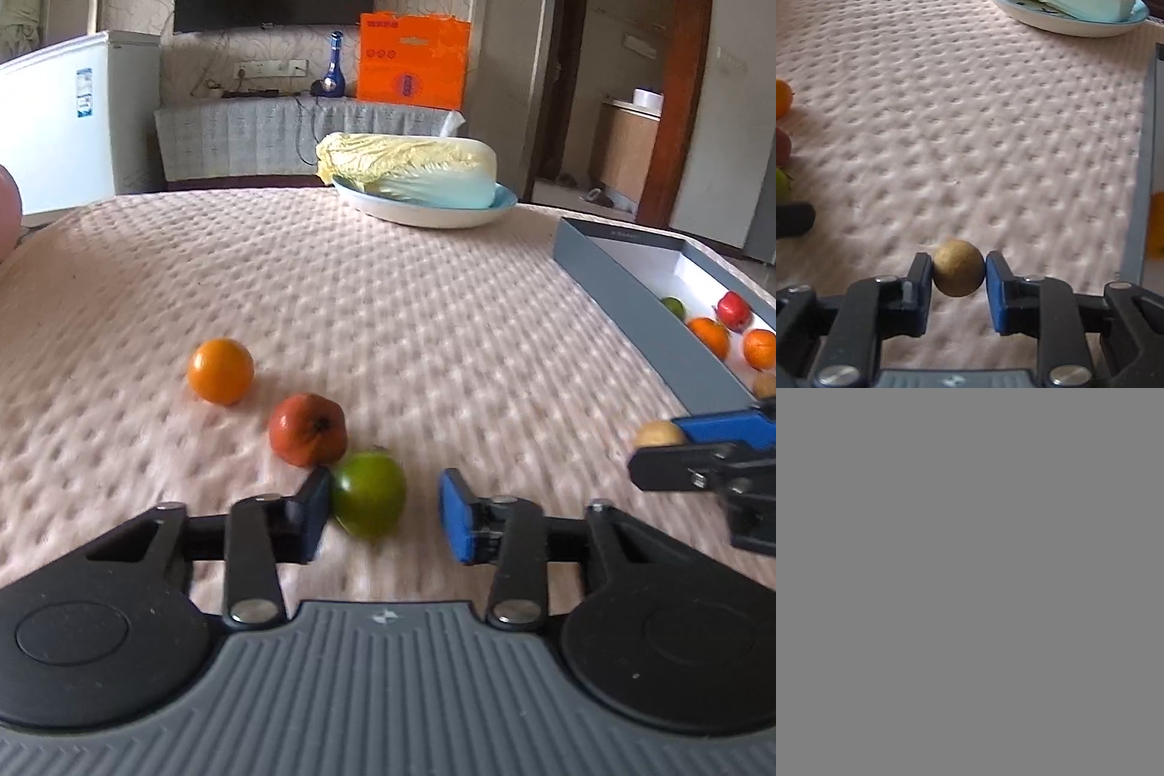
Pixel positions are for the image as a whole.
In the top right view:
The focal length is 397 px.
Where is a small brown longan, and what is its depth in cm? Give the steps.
Position in the image: (957, 275)
Edge pixels: (958, 239), (958, 297)
Size in pixels = 297 - 239 = 58 px
Actual size: about 2.0 cm
Depth = focal length * actual size / size in pixels = 397 * 2.0 / 58 = 13.7 cm
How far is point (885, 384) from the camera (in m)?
0.053
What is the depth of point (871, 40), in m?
0.371
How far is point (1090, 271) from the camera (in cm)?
19.3
